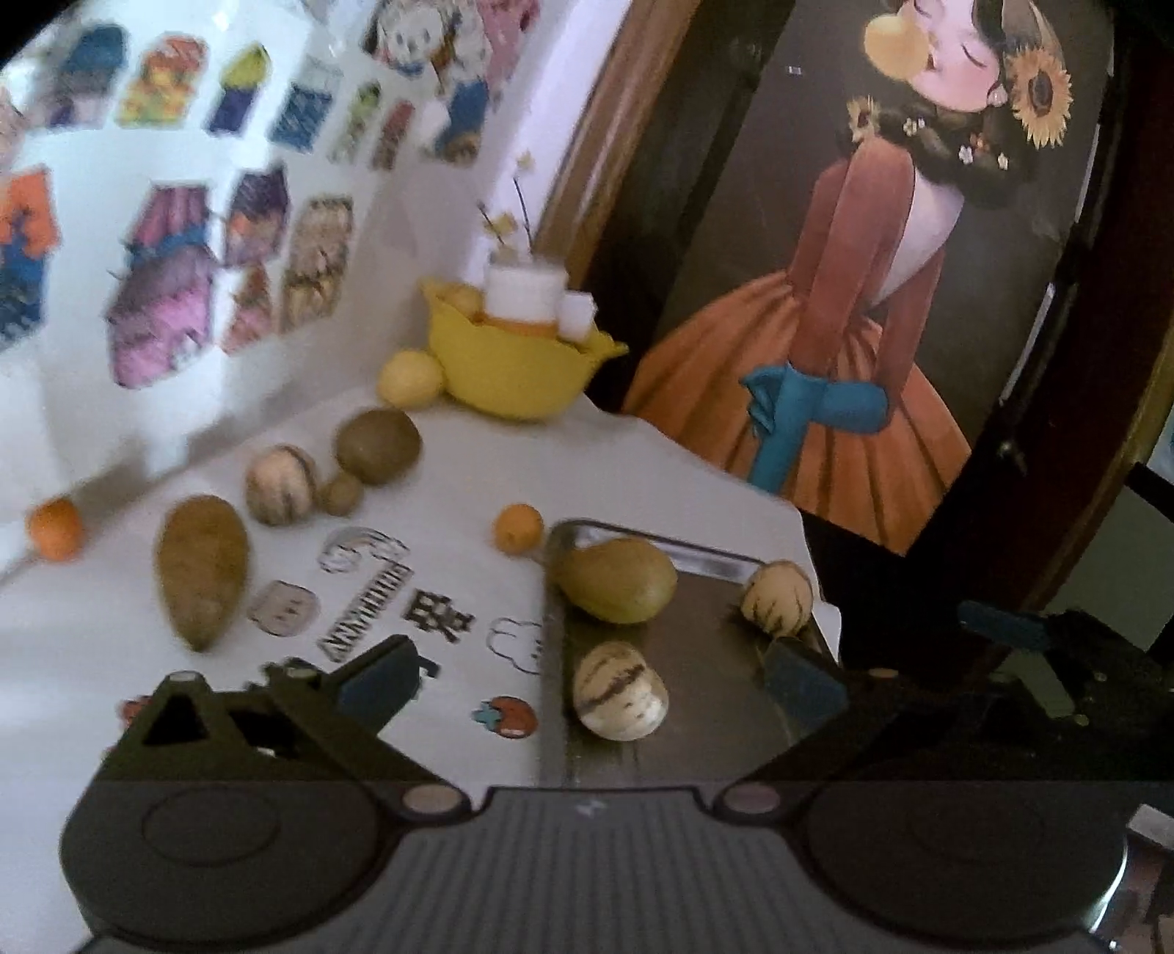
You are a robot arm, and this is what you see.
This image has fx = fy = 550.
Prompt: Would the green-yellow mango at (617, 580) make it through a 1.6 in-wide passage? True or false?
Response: false

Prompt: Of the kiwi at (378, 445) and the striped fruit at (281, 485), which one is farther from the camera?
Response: Between the striped fruit at (281, 485) and the kiwi at (378, 445), the more distant from the lens is the kiwi.

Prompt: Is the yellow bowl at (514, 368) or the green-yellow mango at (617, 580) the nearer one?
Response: Looking at the yellow bowl at (514, 368) and the green-yellow mango at (617, 580), what sits nearer the lens is the green-yellow mango.

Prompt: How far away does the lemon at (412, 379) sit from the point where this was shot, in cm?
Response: The distance between the lens and the lemon at (412, 379) is 47 cm.

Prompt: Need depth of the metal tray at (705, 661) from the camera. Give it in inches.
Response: The metal tray at (705, 661) lies at roughly 13 in from the camera.

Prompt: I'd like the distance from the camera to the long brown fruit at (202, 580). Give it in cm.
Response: The distance from the camera to the long brown fruit at (202, 580) is 20 cm.

